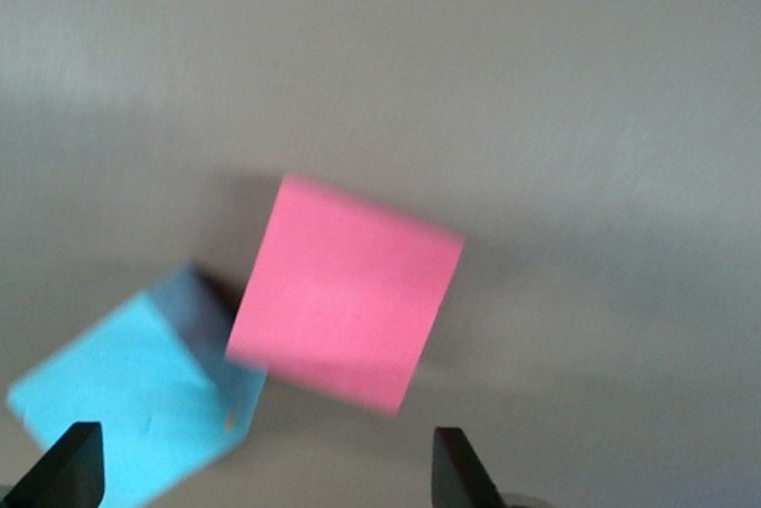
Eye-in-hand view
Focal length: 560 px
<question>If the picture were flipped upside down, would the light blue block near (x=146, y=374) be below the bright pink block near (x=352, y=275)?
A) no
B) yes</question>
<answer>A) no</answer>
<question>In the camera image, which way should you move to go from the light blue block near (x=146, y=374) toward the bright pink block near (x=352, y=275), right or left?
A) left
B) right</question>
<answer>B) right</answer>
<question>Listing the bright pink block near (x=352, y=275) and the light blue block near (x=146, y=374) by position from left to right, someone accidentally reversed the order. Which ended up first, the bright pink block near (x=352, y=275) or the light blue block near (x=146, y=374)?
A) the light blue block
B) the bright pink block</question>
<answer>B) the bright pink block</answer>
